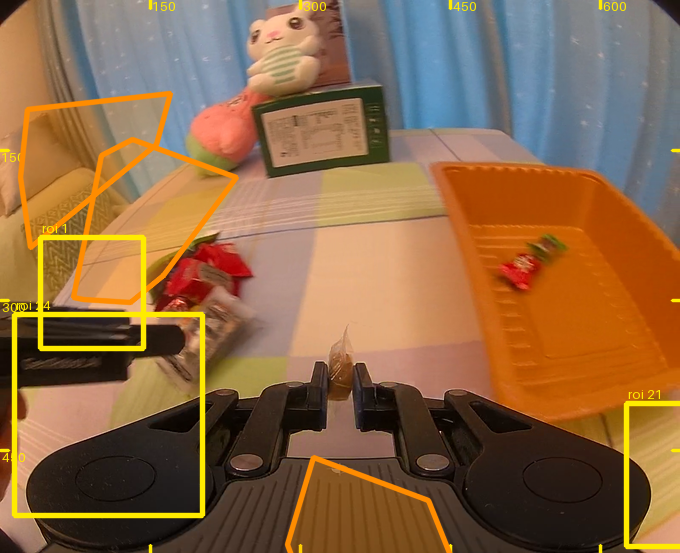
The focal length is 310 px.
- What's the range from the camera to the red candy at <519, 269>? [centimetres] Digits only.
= 23.9
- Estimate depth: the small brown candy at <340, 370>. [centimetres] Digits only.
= 12.9
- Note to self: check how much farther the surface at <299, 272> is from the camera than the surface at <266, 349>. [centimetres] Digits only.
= 6.3
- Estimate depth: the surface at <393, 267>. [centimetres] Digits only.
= 28.9
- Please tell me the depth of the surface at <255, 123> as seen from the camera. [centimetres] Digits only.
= 44.1
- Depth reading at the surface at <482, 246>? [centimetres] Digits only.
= 29.0
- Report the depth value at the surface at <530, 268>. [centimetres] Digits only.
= 23.6
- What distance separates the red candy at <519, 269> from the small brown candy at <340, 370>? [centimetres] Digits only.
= 19.5
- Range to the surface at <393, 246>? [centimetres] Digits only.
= 31.4
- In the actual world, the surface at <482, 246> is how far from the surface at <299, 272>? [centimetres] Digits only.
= 18.1
